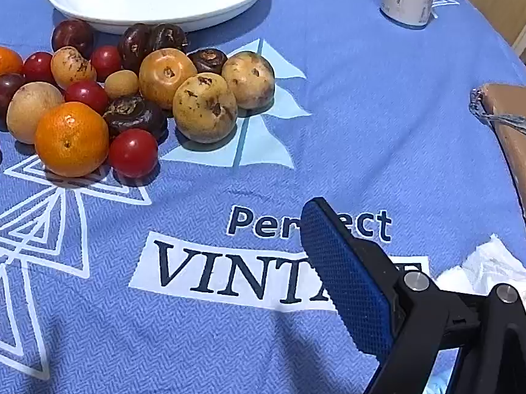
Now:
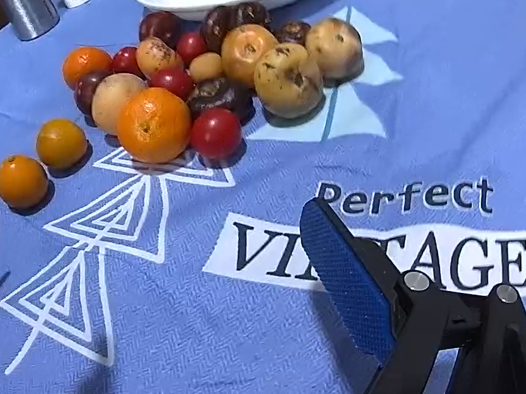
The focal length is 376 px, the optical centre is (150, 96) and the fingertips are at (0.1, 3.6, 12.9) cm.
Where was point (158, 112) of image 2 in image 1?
[80, 129]
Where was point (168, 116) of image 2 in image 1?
[90, 133]
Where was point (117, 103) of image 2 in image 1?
[35, 113]
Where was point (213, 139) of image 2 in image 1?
[132, 158]
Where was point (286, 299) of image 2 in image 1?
[211, 313]
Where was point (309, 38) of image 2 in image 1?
[226, 68]
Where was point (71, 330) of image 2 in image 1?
[1, 346]
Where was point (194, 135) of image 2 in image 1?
[113, 153]
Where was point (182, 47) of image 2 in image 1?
[96, 59]
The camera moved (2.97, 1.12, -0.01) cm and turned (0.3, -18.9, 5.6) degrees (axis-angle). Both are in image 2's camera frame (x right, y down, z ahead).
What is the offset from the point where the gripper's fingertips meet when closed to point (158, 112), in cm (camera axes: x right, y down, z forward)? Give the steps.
Match in image 1: (80, 129)
Lens distortion: small
Without the rotation = (80, 129) rotated by (-0.3, 18.9, -5.6) degrees = (209, 131)
Parallax in x = 209 - 158 = 51 px
Pixels from centre = 209 - 150 = 59 px
Depth = (focal length × move right - pixels from centre × move ahead) / parallax = (376 × 2.97 - 59 × (-0.01)) / 51 = (1116.72 - (-0.59)) / 51 = 1117.31 / 51 = 21.9 cm
Right of the camera = (x - centre x) × depth / focal length = (158 - 150) × 21.9 / 376 = 0.5 cm
Down from the camera = (y - centre y) × depth / focal length = (112 - 96) × 21.9 / 376 = 0.9 cm
Offset = (right, down, depth) - fingertips = (0.5, 0.9, 21.9) - (0.1, 3.6, 12.9) = (0.4, -2.7, 9.0) cm
Is that point where the fingertips would close? no
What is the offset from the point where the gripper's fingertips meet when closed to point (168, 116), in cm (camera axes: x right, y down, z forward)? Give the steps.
Match in image 1: (90, 133)
Lens distortion: small
Without the rotation = (90, 133) rotated by (-0.3, 18.9, -5.6) degrees = (219, 135)
Parallax in x = 219 - 168 = 51 px
Pixels from centre = 219 - 150 = 69 px
Depth = (focal length × move right - pixels from centre × move ahead) / parallax = (376 × 2.97 - 69 × (-0.01)) / 51 = (1116.72 - (-0.69)) / 51 = 1117.41 / 51 = 21.9 cm
Right of the camera = (x - centre x) × depth / focal length = (168 - 150) × 21.9 / 376 = 1.0 cm
Down from the camera = (y - centre y) × depth / focal length = (116 - 96) × 21.9 / 376 = 1.2 cm
Offset = (right, down, depth) - fingertips = (1.0, 1.2, 21.9) - (0.1, 3.6, 12.9) = (0.9, -2.4, 9.0) cm
Is that point where the fingertips would close? no
